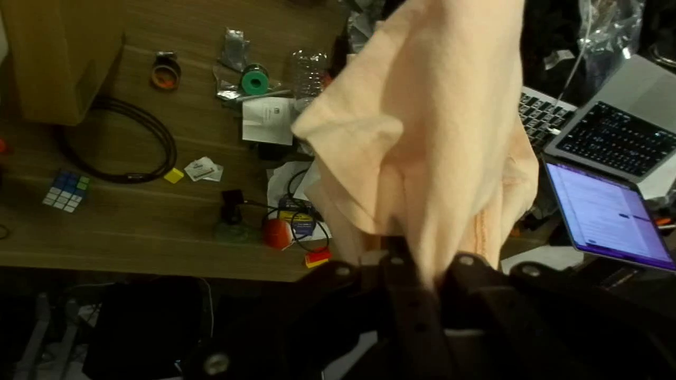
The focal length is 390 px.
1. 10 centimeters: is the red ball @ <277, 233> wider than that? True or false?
False.
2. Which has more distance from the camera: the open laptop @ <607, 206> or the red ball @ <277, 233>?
The red ball.
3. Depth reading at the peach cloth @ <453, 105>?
12.1 centimeters.
